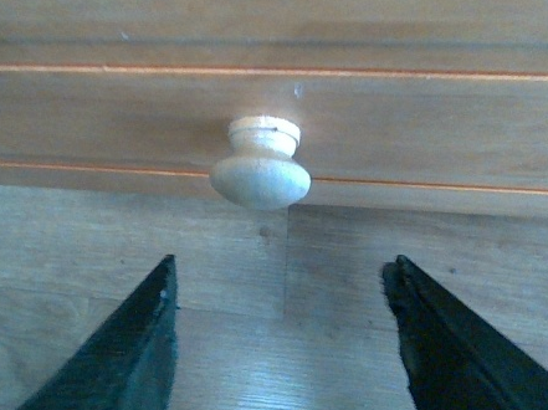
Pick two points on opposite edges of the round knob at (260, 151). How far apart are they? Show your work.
True size ~ 2.0 cm
Edge pixels: (260, 116), (260, 209)
Size in pixels = 209 - 116 = 93 px
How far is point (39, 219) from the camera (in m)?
0.48
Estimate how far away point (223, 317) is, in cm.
42.6
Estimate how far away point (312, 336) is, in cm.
41.2
